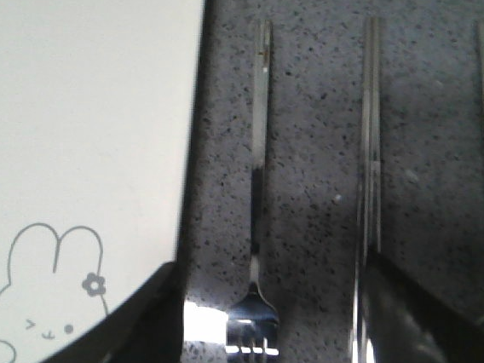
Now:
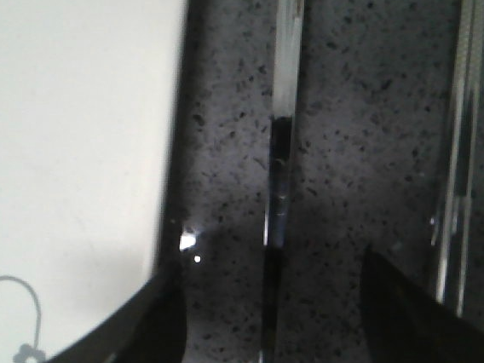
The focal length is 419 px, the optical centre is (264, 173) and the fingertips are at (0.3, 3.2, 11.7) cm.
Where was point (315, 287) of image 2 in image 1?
[285, 227]
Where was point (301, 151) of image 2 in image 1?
[272, 138]
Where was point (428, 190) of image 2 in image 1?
[354, 160]
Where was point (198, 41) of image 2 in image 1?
[206, 74]
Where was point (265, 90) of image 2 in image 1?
[248, 102]
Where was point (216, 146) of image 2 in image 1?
[219, 137]
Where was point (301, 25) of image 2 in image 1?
[267, 71]
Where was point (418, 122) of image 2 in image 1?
[345, 118]
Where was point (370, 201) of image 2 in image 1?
[318, 169]
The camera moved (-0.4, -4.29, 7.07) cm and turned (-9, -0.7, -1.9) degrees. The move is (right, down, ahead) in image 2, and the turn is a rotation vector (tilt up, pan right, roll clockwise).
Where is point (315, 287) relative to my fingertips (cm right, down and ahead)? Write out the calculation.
Match in image 1: (285, 227)
Lens distortion: small
Without the rotation = (285, 227) rotated by (9, 0.7, 1.9) degrees = (289, 162)
Parallax in y = 162 - 287 = -125 px
Pixels from centre = 162 - 173 = -11 px
Depth = (focal length × move down - pixels from centre × move ahead) / parallax = (419 × (-4.29) - (-11) × 7.07) / (-125) = (-1797.51 - (-77.77)) / (-125) = -1719.74 / (-125) = 13.8 cm
Right of the camera = (x - centre x) × depth / focal length = (315 - 264) × 13.8 / 419 = 1.7 cm
Down from the camera = (y - centre y) × depth / focal length = (287 - 173) × 13.8 / 419 = 3.8 cm
Offset = (right, down, depth) - fingertips = (1.7, 3.8, 13.8) - (0.3, 3.2, 11.7) = (1.4, 0.6, 2.1) cm
Between the fingers? no
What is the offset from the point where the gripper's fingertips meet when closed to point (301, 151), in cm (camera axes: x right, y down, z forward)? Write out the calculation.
Match in image 1: (272, 138)
Lens distortion: small
Without the rotation = (272, 138) rotated by (9, 0.7, 1.9) degrees = (280, 71)
Parallax in y = 71 - 151 = -80 px
Pixels from centre = 71 - 173 = -102 px
Depth = (focal length × move down - pixels from centre × move ahead) / parallax = (419 × (-4.29) - (-102) × 7.07) / (-80) = (-1797.51 - (-721.14)) / (-80) = -1076.37 / (-80) = 13.5 cm
Right of the camera = (x - centre x) × depth / focal length = (301 - 264) × 13.5 / 419 = 1.2 cm
Down from the camera = (y - centre y) × depth / focal length = (151 - 173) × 13.5 / 419 = -0.7 cm
Offset = (right, down, depth) - fingertips = (1.2, -0.7, 13.5) - (0.3, 3.2, 11.7) = (0.9, -3.9, 1.8) cm
Between the fingers? no
